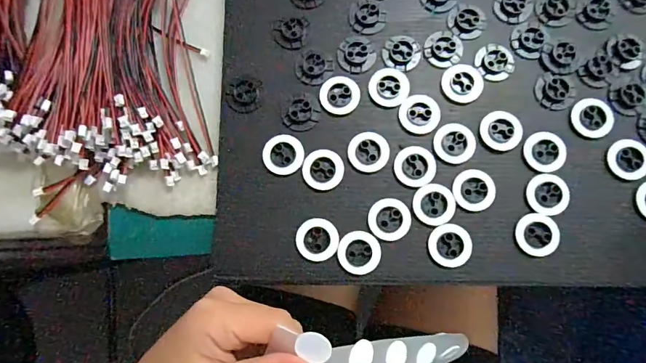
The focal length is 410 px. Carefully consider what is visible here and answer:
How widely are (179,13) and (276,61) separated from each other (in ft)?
0.275

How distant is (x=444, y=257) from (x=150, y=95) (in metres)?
0.230

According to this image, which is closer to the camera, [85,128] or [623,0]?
[85,128]

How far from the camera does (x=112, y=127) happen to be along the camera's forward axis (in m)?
0.271

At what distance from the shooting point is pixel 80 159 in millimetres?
268

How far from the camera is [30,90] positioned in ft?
0.893

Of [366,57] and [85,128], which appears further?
[366,57]

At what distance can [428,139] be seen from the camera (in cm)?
28.9

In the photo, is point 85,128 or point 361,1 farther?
point 361,1

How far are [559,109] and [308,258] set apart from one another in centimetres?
20.5

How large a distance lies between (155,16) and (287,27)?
0.097 meters

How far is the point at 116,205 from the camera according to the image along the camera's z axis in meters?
0.289

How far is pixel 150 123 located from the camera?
0.276m

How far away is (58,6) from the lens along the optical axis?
0.290 meters

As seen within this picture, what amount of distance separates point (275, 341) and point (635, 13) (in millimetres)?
339

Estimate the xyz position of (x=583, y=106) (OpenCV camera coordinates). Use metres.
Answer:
(0.181, -0.052, 0.293)

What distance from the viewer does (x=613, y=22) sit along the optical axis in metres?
0.306

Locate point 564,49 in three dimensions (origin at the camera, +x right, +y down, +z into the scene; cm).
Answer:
(17.0, -9.3, 29.9)

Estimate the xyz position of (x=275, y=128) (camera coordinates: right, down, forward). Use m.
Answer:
(-0.035, -0.038, 0.291)

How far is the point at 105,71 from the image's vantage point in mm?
273

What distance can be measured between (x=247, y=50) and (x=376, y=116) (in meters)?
0.107
